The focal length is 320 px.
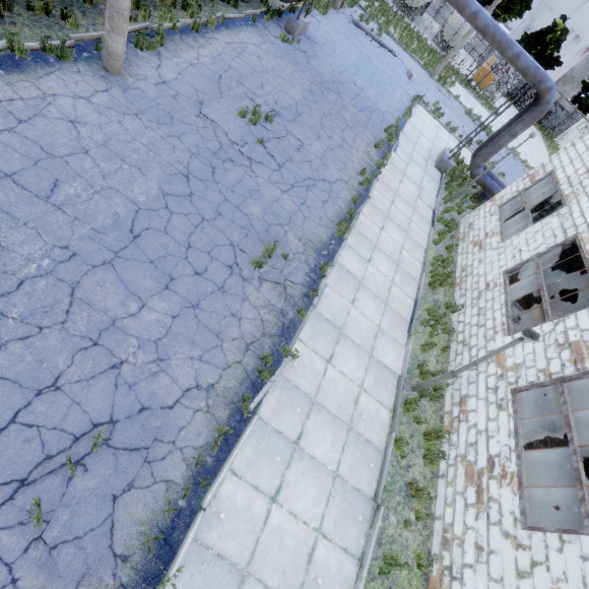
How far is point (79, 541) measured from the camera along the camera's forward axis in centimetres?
420

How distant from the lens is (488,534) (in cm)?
622

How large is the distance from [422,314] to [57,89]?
11.4 meters

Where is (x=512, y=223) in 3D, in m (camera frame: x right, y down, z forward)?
(9.69, -3.19, 14.68)

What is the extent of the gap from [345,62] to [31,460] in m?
21.4

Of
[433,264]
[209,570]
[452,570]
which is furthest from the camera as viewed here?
[433,264]

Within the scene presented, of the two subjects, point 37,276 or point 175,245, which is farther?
point 175,245

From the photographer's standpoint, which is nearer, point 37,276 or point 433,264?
point 37,276

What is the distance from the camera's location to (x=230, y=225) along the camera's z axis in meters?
7.99

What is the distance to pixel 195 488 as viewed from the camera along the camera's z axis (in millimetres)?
5178

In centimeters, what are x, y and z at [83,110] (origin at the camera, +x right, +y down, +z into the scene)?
(-493, -432, 728)

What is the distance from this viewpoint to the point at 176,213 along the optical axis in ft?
24.0

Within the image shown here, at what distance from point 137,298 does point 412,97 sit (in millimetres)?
22703

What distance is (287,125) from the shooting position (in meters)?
11.5

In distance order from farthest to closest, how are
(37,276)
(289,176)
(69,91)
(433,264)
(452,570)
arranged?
(433,264) → (289,176) → (69,91) → (452,570) → (37,276)

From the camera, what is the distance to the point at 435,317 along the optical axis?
1050 centimetres

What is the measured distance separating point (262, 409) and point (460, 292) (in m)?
8.85

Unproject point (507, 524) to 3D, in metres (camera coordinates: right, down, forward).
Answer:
(3.78, 4.08, 6.08)

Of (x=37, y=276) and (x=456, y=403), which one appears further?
(x=456, y=403)

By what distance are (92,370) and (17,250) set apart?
96.0 inches

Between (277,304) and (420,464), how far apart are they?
494cm

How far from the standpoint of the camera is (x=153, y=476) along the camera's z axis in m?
4.97

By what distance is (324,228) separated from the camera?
32.5ft
